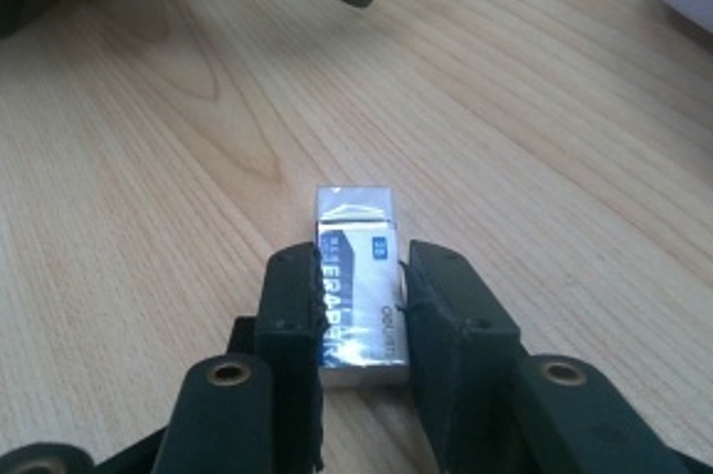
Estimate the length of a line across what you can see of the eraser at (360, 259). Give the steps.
Physical size ≈ 3.7 cm
Edges: (358, 187), (365, 385)
Size in the image = sqrt((365 - 358)^2 + (385 - 187)^2) = 198 px
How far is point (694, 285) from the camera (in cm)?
11.0
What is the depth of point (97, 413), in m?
0.112
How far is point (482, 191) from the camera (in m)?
0.130
